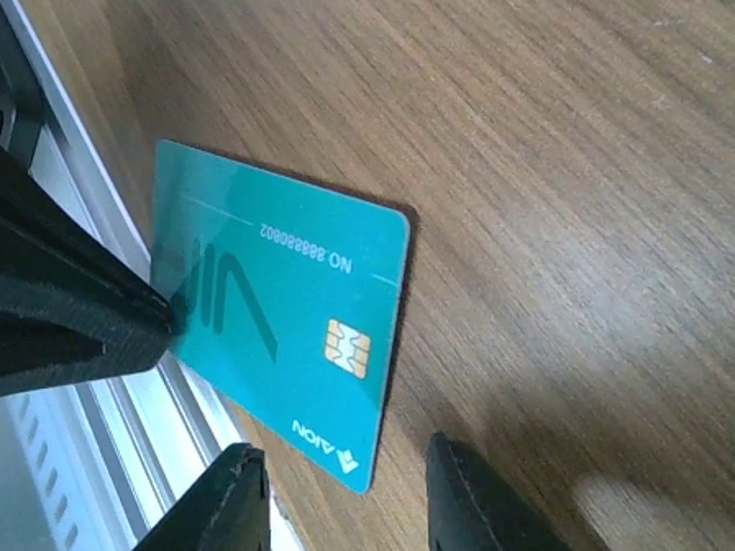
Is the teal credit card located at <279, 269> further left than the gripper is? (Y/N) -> Y.
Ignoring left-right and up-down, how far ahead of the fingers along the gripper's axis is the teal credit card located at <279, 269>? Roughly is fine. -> Moving straight along its axis, the tool tip reaches the level of the teal credit card located at <279, 269> after 4 centimeters.
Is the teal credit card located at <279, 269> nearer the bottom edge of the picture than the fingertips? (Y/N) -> N.
